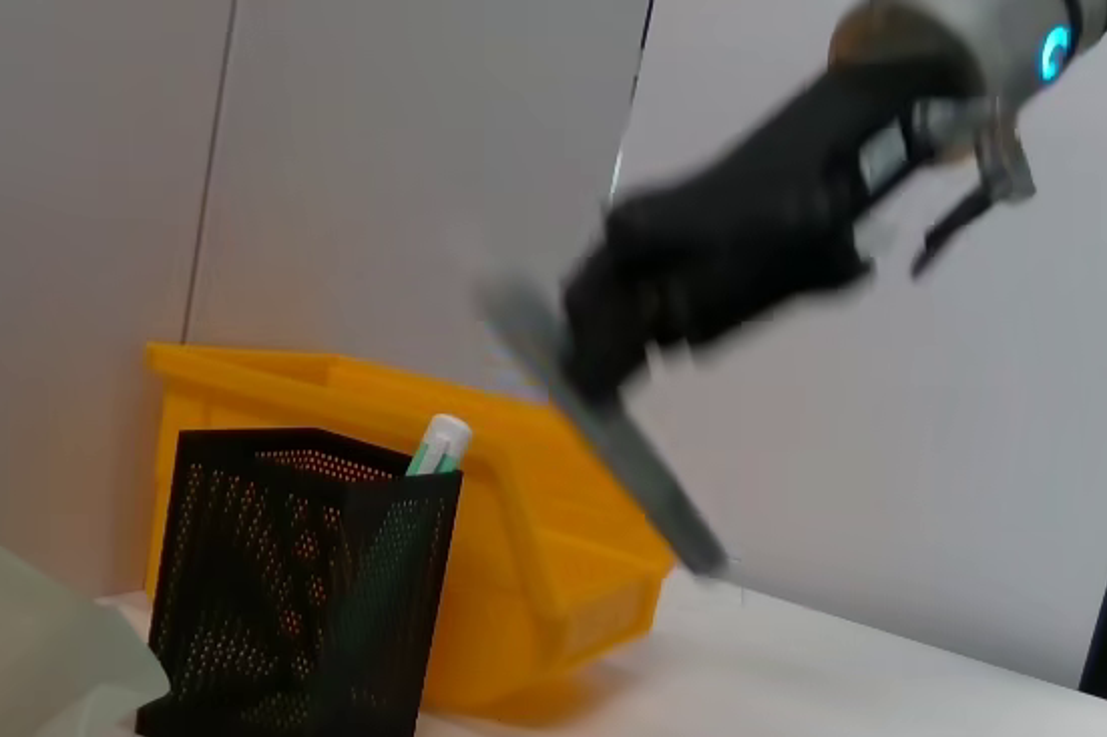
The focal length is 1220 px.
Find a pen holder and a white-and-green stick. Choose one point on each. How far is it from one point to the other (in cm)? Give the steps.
Pen holder: at (302, 583), depth ≈ 40.0 cm
White-and-green stick: at (436, 444), depth ≈ 44.1 cm
Offset across the image ≈ 6.0 cm
Depth offset = 44.1 − 40.0 = 4.1 cm
Straight-line distance = √(offset across the image² + depth offset²) = √(6.0² + 4.1²) = 7.3 cm
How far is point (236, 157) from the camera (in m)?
0.575
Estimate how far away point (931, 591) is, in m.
0.874
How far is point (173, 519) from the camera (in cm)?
41.7
